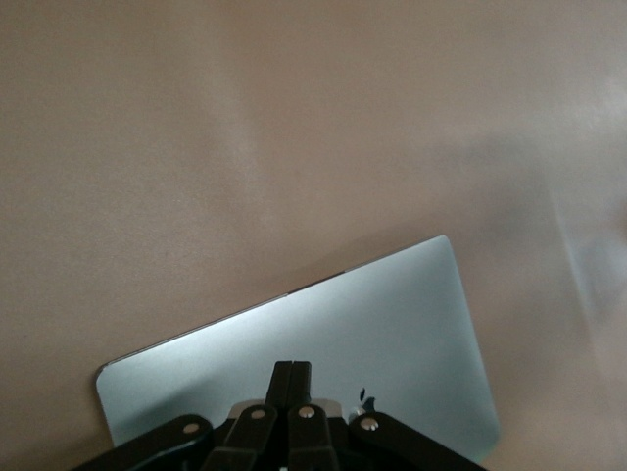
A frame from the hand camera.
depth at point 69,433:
19.3 centimeters
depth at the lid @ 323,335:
27.2 centimeters
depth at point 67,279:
20.4 centimeters
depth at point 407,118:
35.0 centimeters
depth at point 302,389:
13.6 centimeters
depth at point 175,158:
24.3 centimeters
